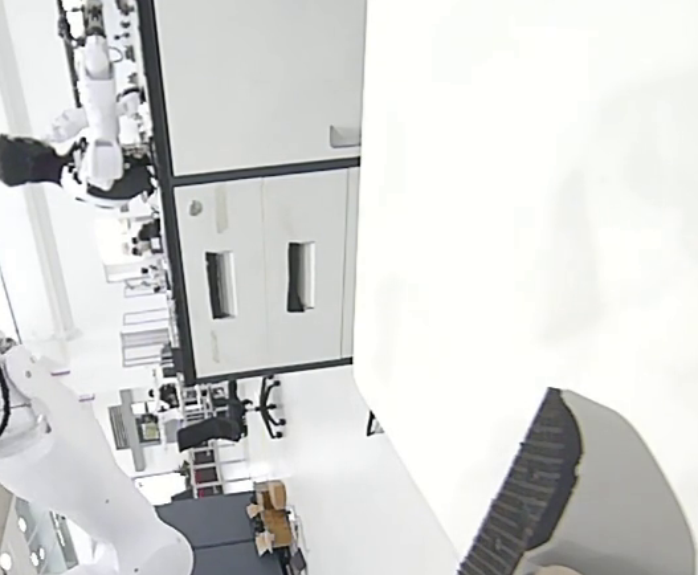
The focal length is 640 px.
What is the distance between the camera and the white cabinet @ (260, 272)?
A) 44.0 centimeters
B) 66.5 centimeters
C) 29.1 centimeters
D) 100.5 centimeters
D
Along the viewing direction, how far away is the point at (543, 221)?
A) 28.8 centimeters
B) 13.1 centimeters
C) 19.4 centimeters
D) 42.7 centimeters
D
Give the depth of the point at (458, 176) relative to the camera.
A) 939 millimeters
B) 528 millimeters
B
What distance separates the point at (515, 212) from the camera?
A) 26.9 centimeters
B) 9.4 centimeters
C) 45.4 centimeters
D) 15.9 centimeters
C
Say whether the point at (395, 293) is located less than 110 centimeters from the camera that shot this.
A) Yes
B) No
A
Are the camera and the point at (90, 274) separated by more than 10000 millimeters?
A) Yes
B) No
B
